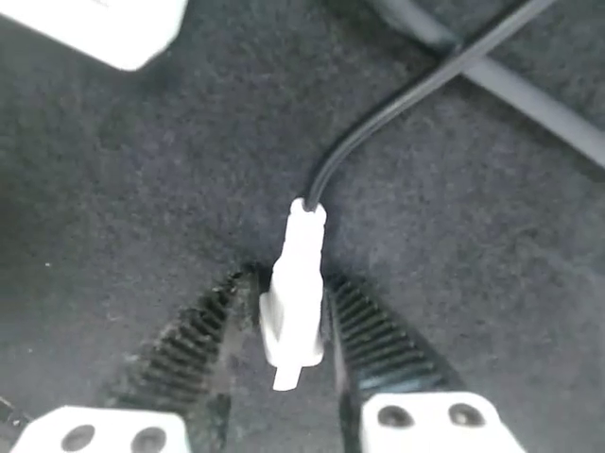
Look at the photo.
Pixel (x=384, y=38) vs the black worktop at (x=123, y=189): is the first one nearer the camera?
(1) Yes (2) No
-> 1
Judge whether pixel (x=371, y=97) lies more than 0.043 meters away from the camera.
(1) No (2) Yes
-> 2
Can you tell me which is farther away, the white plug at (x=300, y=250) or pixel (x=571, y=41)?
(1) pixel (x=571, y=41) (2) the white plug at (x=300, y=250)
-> 2
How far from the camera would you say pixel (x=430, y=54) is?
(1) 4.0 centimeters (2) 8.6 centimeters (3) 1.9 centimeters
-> 2
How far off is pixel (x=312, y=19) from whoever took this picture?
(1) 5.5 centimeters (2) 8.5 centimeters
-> 2
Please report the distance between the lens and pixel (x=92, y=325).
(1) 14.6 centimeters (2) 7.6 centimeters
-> 1
